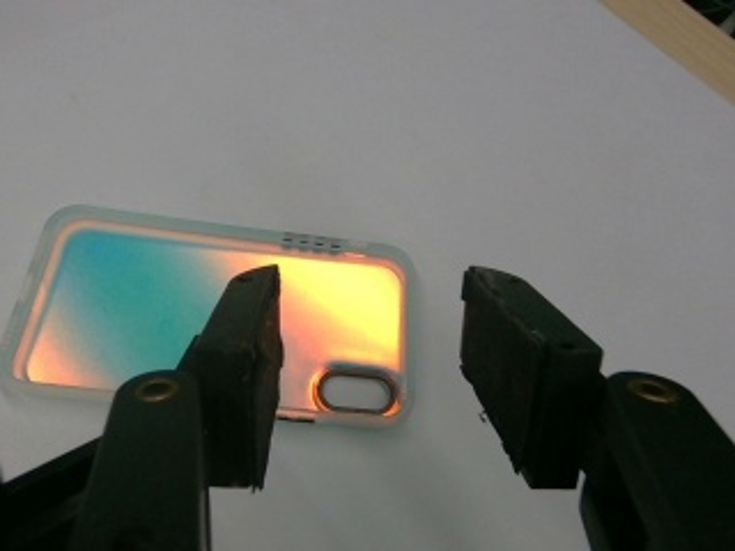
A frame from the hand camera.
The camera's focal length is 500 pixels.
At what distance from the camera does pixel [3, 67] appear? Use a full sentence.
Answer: Along the camera's viewing axis, pixel [3, 67] is 21.8 centimetres out.
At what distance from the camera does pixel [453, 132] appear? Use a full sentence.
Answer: Along the camera's viewing axis, pixel [453, 132] is 25.2 centimetres out.
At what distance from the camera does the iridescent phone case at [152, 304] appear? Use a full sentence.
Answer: Along the camera's viewing axis, the iridescent phone case at [152, 304] is 18.6 centimetres out.
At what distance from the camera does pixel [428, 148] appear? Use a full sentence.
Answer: Along the camera's viewing axis, pixel [428, 148] is 24.5 centimetres out.
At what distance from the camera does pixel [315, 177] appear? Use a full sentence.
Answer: Along the camera's viewing axis, pixel [315, 177] is 22.5 centimetres out.
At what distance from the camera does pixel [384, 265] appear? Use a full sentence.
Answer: Along the camera's viewing axis, pixel [384, 265] is 21.3 centimetres out.
